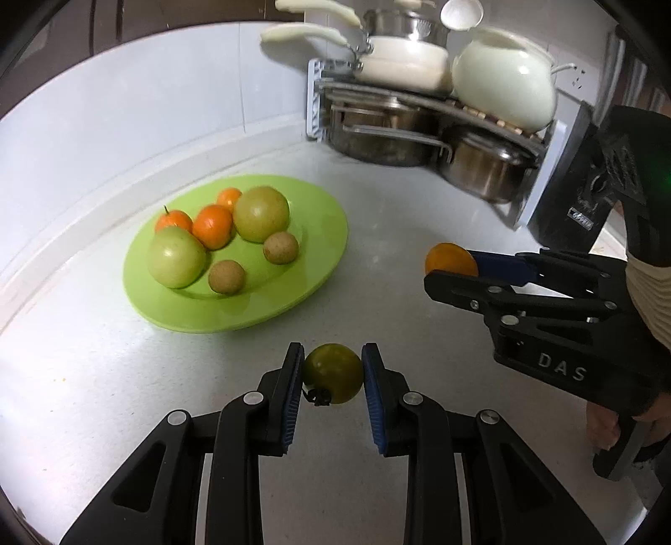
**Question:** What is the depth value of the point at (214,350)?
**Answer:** 0.161 m

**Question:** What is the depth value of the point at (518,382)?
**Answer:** 0.149 m

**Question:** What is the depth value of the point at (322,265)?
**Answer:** 0.196 m

